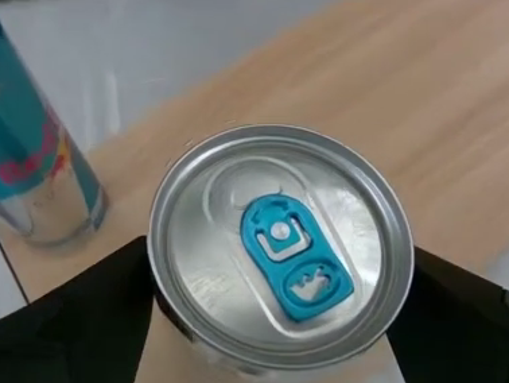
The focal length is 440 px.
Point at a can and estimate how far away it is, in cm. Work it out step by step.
Pixel: (282, 254)
Edges: (188, 151), (366, 348)
Size in the image = √((366 − 188)² + (348 − 151)²) = 266 px
Actual size ≈ 5.2 cm
Depth = focal length × actual size ÷ size in the image = 440 × 5.2 ÷ 266 = 8.6 cm
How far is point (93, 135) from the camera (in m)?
0.345
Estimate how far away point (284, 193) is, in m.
0.093
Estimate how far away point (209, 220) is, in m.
0.090
